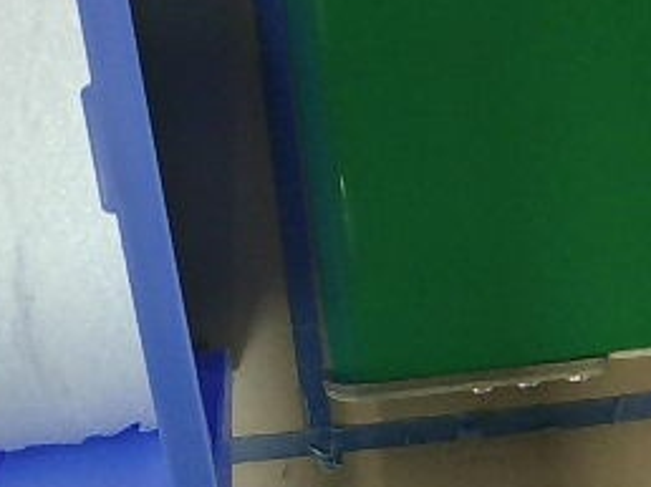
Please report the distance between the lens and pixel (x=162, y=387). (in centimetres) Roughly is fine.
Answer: 28 cm
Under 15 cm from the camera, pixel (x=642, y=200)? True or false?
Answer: False
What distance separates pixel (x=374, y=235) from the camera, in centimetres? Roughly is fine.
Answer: 34 cm
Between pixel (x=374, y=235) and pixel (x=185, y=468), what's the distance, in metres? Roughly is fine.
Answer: 0.09 m
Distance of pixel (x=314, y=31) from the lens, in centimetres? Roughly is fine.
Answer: 33 cm
